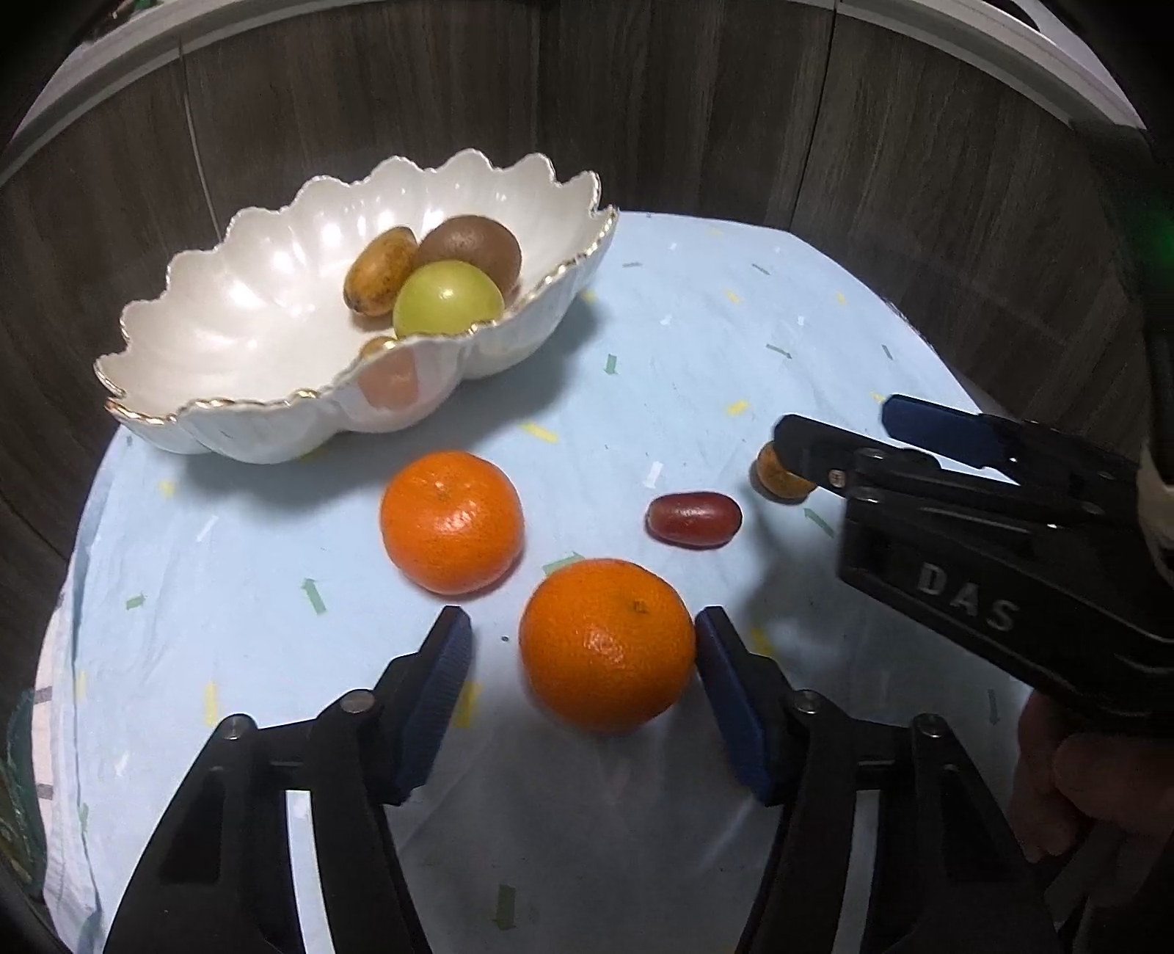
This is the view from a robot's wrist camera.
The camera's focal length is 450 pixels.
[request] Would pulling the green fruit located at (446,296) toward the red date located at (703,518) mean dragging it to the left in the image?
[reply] no
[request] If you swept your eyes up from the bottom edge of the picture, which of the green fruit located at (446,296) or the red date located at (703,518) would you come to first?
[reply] the red date
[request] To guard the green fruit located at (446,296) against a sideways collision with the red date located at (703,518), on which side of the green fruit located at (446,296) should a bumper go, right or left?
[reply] right
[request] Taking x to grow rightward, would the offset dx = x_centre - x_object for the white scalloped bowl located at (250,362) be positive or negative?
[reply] positive
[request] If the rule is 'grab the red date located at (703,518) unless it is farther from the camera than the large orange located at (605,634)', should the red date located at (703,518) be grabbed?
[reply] no
